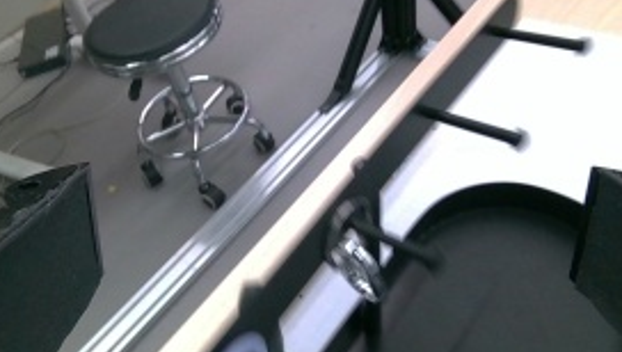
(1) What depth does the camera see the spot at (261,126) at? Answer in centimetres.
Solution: about 135.4 centimetres
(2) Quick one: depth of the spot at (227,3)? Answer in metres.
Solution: about 1.959 metres
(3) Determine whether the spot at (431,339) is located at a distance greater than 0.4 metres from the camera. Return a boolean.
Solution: false
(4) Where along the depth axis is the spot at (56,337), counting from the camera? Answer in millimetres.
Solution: about 77 millimetres
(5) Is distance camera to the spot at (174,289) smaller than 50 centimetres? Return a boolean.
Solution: false
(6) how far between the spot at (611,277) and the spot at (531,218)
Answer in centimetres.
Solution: about 31.1 centimetres
